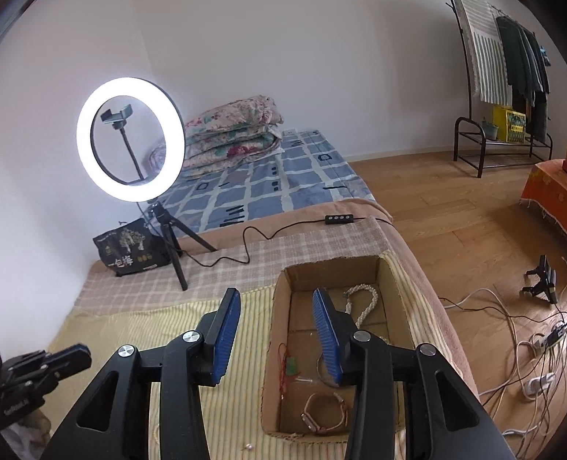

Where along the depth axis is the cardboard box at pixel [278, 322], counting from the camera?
30 cm
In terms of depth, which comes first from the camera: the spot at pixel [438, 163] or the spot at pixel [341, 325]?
The spot at pixel [341, 325]
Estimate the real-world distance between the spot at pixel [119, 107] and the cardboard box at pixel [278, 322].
44 cm
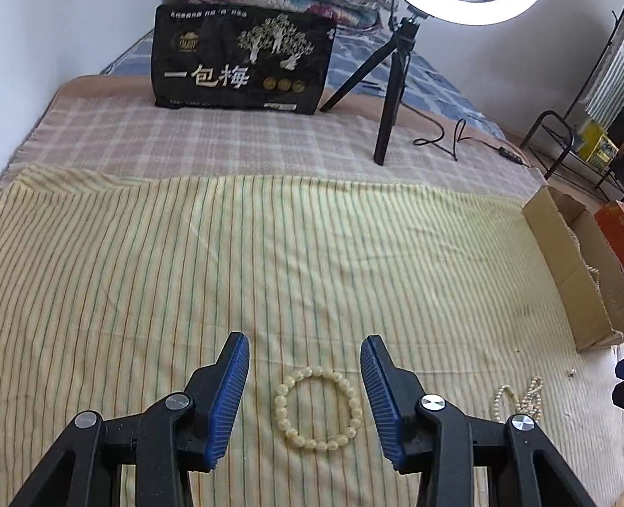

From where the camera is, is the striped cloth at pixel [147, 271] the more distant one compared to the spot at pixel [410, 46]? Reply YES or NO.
NO
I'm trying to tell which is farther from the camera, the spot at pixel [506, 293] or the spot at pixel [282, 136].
The spot at pixel [282, 136]
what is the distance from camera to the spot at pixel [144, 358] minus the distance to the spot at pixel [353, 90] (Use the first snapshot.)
-125 cm
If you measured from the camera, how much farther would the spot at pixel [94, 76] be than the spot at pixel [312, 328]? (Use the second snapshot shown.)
13 cm
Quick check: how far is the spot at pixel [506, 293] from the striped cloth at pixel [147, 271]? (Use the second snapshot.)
35 cm
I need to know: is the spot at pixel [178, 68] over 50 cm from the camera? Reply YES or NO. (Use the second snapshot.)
NO
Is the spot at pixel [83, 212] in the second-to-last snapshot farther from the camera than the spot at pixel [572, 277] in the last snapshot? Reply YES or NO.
YES
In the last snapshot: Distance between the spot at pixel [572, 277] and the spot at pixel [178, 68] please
58 cm
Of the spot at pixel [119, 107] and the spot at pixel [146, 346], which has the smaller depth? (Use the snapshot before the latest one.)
The spot at pixel [119, 107]
